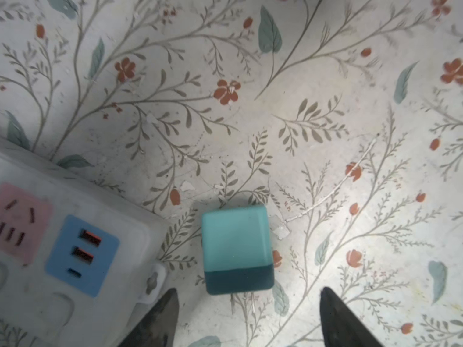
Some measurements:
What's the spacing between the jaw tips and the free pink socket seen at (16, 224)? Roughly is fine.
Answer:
14 cm
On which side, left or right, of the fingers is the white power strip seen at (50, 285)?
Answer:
left
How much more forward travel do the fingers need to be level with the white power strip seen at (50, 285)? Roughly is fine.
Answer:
2 cm
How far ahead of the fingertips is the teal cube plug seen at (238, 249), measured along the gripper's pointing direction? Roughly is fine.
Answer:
3 cm
